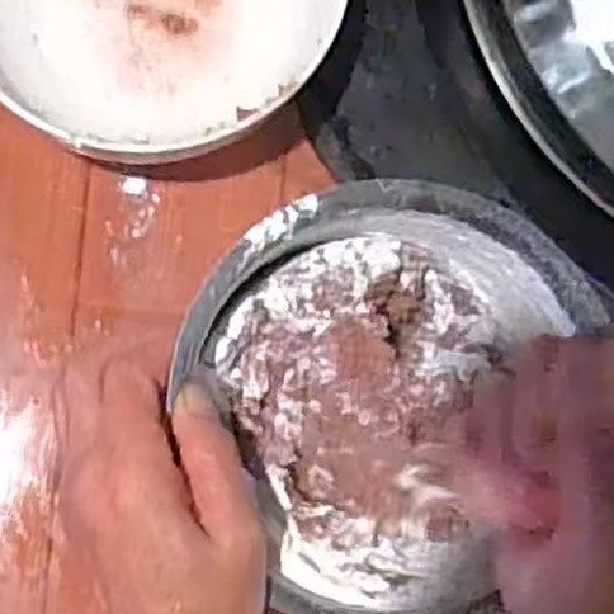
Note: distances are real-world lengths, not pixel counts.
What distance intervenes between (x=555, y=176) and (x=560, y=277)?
0.612 feet

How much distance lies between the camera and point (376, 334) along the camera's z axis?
402mm

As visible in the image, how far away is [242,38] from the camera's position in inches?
19.38

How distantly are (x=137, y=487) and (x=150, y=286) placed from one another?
7.11 inches

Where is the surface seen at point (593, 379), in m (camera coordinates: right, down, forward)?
(0.074, 0.020, 0.254)

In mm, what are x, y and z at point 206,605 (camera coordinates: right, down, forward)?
(-35, 102, 311)

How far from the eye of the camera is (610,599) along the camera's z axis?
0.254 m

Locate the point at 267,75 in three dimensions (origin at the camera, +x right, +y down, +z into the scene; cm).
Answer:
(-2.2, -11.9, 48.9)

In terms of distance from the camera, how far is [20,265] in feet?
1.533

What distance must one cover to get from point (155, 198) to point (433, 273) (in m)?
0.148

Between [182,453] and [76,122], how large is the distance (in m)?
0.207

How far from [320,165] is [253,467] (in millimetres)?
188

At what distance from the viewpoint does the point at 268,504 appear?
1.212ft

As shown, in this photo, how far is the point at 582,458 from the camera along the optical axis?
0.253m

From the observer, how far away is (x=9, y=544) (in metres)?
0.446

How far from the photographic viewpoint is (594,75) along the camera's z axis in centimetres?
51.0

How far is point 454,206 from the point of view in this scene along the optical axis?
374 mm

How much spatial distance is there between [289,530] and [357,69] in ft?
0.827
